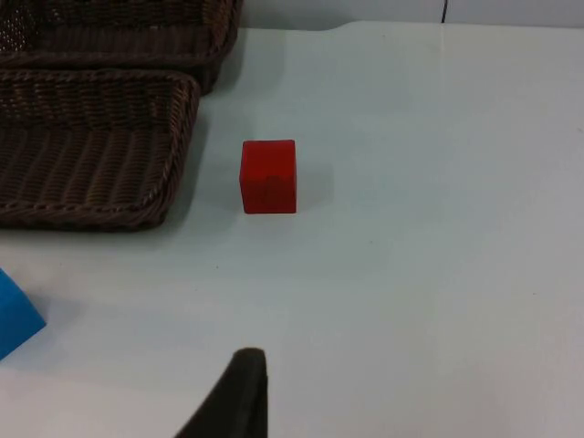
* **Distance (the spot at pixel <18, 165>, the spot at pixel <499, 198>) (millimeters):** 466
* **Distance (the spot at pixel <94, 317>, the spot at pixel <207, 217>) (millimeters):** 133
* **Distance (the spot at pixel <222, 35>, the spot at pixel <306, 92>) (millimeters):** 111
